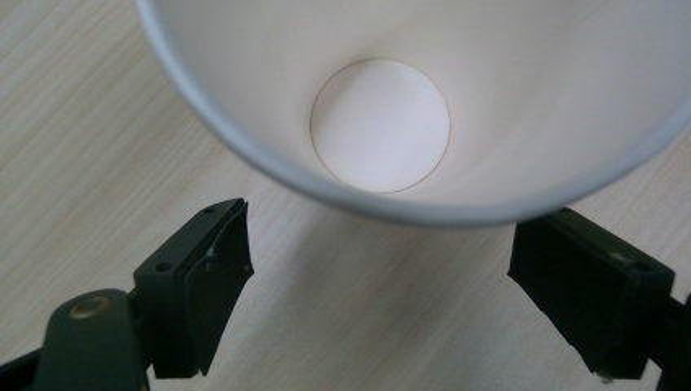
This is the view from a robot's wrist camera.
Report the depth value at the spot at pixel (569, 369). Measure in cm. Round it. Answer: I'd estimate 15 cm.
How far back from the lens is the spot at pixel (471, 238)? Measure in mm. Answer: Maybe 152 mm.
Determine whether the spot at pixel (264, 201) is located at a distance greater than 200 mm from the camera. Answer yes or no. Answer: No
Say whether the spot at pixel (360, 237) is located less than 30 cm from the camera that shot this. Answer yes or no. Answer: Yes
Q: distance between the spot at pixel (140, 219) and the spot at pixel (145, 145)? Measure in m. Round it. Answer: The distance is about 0.03 m.
